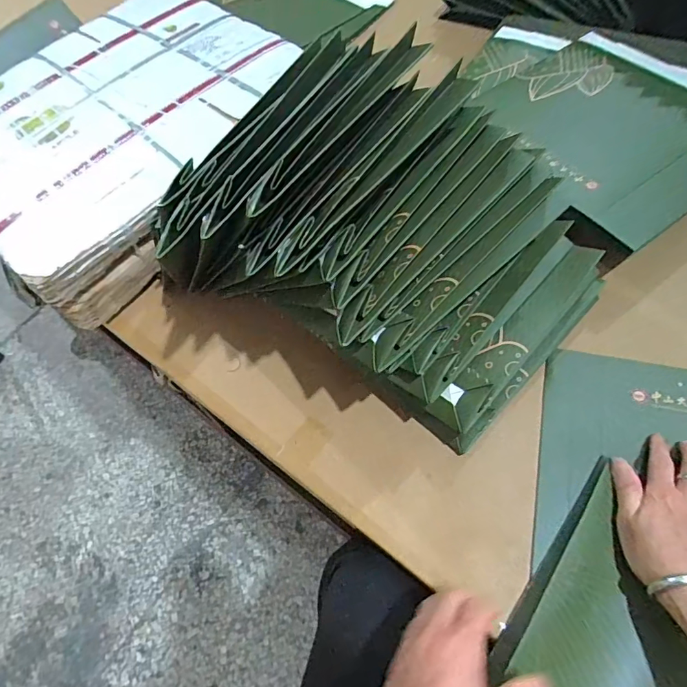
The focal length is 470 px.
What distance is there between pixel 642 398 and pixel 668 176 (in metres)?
0.254

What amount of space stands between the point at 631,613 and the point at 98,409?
1.377m

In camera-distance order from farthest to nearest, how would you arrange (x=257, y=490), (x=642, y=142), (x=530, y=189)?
(x=257, y=490) → (x=642, y=142) → (x=530, y=189)

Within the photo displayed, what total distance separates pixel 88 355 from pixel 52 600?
2.234ft

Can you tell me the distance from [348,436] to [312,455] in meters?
0.046

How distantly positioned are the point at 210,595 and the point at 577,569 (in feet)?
3.132

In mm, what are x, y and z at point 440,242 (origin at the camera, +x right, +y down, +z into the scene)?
(89, -93, 429)

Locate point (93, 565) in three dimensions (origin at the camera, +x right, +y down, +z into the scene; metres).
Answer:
(-0.627, 0.558, 1.176)

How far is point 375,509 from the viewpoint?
18.97 inches

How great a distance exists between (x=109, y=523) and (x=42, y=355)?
2.042ft

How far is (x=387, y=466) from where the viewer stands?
0.505 metres

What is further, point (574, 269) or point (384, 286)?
point (574, 269)

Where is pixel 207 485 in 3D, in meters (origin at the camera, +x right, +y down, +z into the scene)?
(-0.361, 0.377, 1.243)

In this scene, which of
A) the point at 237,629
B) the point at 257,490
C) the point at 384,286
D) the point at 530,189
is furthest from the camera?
the point at 257,490

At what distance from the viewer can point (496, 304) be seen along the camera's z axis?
1.596ft

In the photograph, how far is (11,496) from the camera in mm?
1277

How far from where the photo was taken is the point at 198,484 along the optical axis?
49.09 inches

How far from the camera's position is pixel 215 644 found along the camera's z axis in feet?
3.478

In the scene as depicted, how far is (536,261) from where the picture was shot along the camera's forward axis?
0.489 metres

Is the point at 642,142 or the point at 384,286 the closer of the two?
the point at 384,286

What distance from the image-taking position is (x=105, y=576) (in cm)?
115.9

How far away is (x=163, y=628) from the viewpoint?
1.090m

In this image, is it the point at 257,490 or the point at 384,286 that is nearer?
the point at 384,286
